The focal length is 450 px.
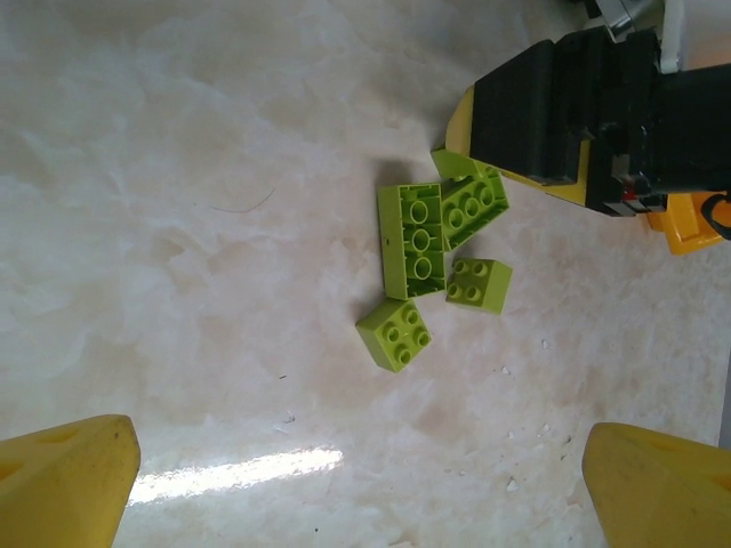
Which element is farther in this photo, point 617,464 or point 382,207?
point 382,207

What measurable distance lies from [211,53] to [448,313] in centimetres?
20.6

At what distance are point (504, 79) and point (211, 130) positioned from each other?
0.453 feet

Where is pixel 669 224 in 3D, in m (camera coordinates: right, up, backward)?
(0.292, 0.050, -0.416)

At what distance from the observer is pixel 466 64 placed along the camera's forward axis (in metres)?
0.296

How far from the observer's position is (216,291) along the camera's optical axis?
216 mm

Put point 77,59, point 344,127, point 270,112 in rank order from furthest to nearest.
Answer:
point 344,127, point 270,112, point 77,59

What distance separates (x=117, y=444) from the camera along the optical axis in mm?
87

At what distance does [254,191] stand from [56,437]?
16.0cm

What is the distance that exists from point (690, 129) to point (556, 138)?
2.23 inches

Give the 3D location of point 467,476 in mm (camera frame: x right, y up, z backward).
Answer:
(80, -146, -328)

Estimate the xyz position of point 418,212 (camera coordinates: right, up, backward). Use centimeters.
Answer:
(3.5, 3.8, -26.1)

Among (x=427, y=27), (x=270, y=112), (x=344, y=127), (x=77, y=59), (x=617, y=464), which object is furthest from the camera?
(x=427, y=27)

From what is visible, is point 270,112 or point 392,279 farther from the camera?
point 392,279

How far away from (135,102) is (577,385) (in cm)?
40.1

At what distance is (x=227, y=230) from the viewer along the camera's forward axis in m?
0.217

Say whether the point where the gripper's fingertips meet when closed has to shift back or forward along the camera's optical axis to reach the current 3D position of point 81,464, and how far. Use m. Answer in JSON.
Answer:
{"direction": "back", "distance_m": 0.017}

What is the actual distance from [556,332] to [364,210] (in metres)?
0.219

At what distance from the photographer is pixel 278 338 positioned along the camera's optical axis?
0.773 ft

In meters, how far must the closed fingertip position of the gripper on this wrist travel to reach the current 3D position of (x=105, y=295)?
0.147

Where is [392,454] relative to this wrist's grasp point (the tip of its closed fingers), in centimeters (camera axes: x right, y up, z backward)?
(2.1, -7.9, -19.2)

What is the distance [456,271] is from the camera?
0.296 m

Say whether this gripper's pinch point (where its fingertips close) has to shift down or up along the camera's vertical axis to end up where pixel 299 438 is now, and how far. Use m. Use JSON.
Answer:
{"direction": "down", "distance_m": 0.055}

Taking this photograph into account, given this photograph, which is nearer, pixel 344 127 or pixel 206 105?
pixel 206 105

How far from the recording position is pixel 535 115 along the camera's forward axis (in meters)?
0.197

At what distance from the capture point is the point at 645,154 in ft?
0.621

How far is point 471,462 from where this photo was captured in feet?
1.080
